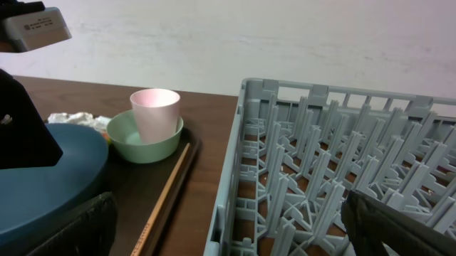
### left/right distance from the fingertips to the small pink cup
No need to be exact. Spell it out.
Left: eleven centimetres

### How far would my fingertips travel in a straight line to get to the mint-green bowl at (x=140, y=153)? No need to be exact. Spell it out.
Twenty-seven centimetres

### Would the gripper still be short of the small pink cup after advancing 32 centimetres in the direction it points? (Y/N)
N

